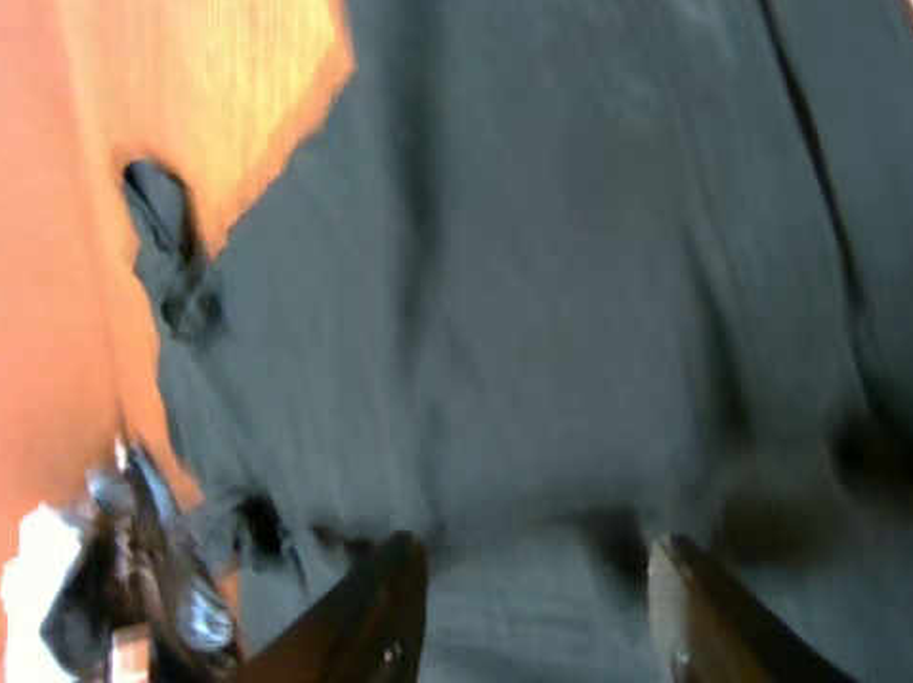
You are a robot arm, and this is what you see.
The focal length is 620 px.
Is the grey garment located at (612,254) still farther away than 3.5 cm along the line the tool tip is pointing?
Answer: Yep
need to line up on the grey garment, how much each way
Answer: Right 1.7 cm, then up 3.0 cm
